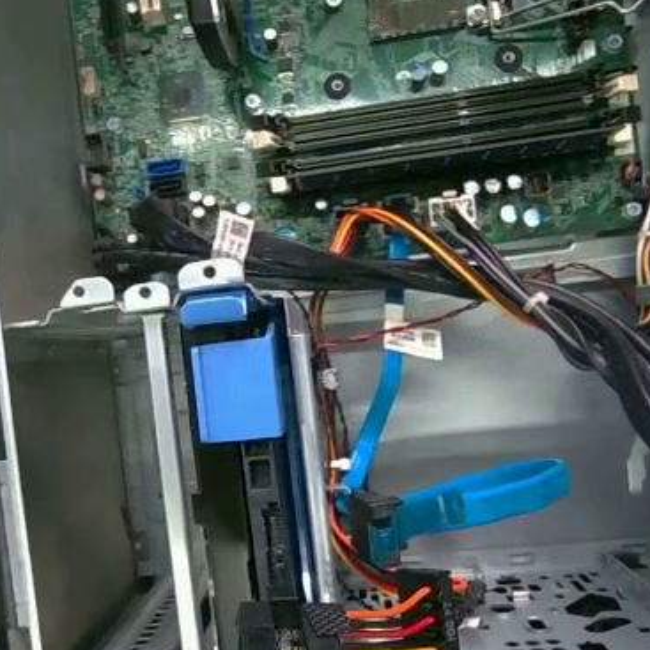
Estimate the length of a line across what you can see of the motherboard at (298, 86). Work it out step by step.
Actual size ≈ 24.3 cm
Edge pixels: (80, 88), (634, 83)
Apparent size = √((634 − 80)² + (88 − 83)²) = 554 px
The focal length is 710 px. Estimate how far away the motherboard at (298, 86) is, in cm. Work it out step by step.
Distance = focal length × actual size ÷ apparent size = 710 × 24.3 ÷ 554 = 31.1 cm
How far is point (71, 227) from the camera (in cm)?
29.7
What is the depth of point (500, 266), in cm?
26.0
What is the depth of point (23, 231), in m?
0.25
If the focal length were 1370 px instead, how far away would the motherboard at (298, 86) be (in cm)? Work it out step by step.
Distance = focal length × actual size ÷ apparent size = 1370 × 24.3 ÷ 554 = 60.1 cm
